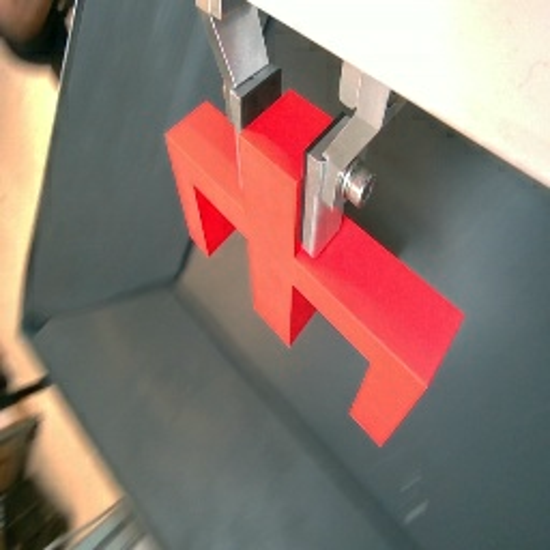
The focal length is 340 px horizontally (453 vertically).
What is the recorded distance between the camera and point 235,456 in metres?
0.455

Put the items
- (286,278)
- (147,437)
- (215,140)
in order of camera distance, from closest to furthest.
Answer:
(286,278)
(215,140)
(147,437)

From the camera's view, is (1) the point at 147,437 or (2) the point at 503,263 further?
(1) the point at 147,437

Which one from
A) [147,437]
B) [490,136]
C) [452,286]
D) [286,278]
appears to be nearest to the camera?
[490,136]

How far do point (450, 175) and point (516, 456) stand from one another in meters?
0.240

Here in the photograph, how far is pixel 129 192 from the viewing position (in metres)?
0.478

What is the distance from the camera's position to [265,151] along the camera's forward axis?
0.411 ft

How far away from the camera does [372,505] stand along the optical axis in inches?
17.25

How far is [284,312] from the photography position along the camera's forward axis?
0.178 m

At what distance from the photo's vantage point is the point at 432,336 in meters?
0.127

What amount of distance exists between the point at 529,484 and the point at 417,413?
11.8cm

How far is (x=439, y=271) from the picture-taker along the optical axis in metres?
0.378

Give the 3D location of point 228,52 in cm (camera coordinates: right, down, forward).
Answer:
(-1.4, -5.9, 11.9)

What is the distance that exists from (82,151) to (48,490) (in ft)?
5.581

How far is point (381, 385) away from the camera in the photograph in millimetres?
141

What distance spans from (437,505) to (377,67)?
44.7 cm

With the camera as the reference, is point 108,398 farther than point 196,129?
Yes

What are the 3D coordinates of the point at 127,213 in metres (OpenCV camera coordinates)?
(-0.207, -0.067, 0.489)

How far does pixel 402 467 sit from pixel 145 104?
48.3 centimetres

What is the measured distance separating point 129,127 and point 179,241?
140 mm

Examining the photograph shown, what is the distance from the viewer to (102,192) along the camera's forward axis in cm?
46.8

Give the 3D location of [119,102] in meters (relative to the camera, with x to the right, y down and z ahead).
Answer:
(-0.194, -0.168, 0.432)

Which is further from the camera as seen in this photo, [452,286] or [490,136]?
[452,286]
